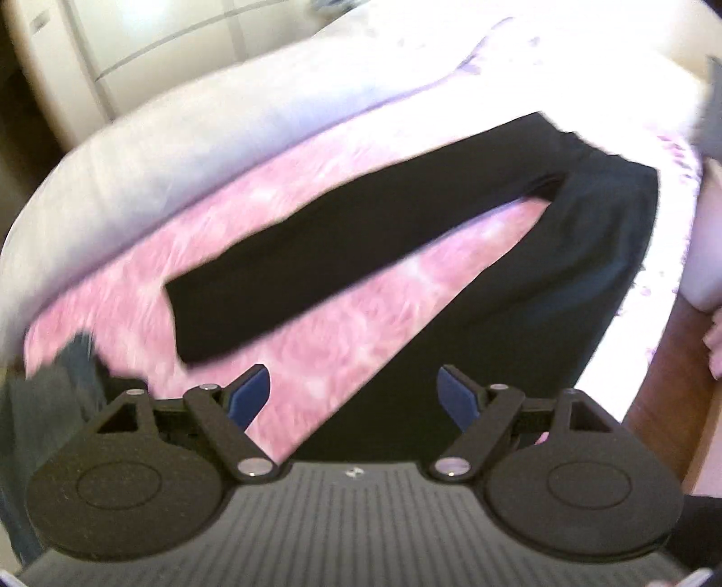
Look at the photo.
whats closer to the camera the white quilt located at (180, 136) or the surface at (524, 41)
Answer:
white quilt located at (180, 136)
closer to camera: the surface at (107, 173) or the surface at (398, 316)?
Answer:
surface at (398, 316)
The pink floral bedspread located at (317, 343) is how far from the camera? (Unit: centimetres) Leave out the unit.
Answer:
43.4
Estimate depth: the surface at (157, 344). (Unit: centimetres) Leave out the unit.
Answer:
45.4
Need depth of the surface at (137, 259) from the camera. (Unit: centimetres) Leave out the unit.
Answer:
56.2
